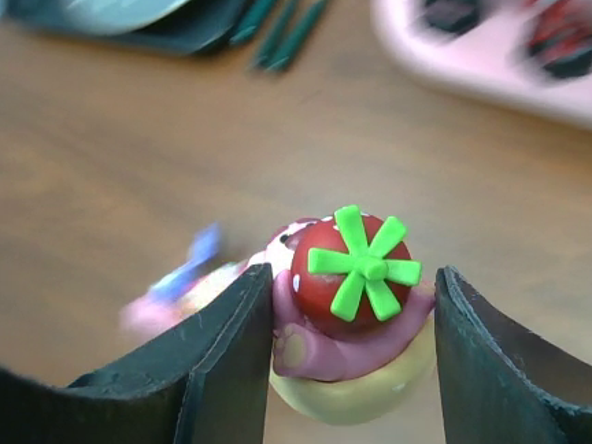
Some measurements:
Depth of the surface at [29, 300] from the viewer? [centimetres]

~49.8 centimetres

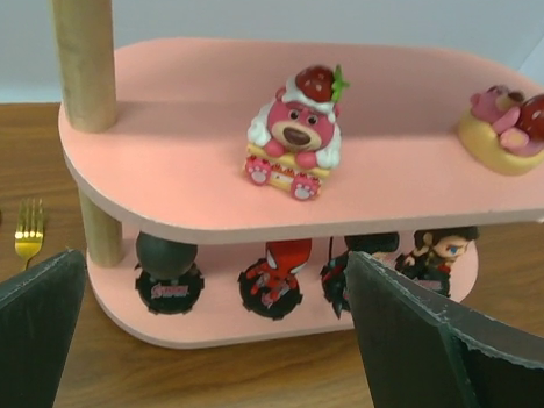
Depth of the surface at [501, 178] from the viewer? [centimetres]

~31.6 centimetres

